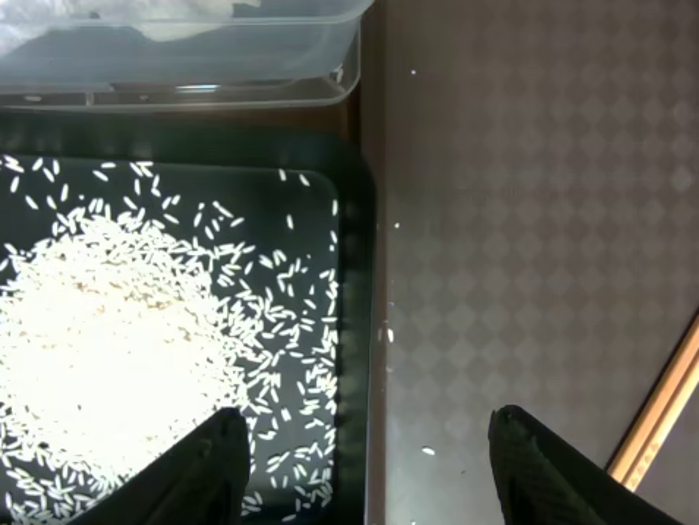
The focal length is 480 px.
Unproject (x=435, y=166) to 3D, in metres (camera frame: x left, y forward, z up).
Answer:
(-0.042, 0.232, 0.047)

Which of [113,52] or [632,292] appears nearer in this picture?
[113,52]

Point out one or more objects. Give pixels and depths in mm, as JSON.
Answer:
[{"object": "black tub", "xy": [350, 292], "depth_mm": 226}, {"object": "tray", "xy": [353, 336], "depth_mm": 225}]

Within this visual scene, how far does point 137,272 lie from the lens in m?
0.215

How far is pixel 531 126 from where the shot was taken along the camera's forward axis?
23.7cm

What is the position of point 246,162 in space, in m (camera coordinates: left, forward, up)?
(0.046, 0.218, 0.046)

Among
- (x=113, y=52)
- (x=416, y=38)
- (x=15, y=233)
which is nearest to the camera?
(x=113, y=52)

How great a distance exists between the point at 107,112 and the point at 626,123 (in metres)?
0.252

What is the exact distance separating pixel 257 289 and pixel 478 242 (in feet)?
0.361

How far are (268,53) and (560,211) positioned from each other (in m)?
0.160

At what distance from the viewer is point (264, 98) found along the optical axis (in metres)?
0.220

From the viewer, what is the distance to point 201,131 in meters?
0.201

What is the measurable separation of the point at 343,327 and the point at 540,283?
0.338ft

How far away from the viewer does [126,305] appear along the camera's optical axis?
214 millimetres

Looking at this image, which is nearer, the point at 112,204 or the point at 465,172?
the point at 112,204

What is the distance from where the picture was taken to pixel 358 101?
0.226 meters

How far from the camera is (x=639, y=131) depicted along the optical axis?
0.245 meters

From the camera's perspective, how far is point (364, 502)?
21.2cm
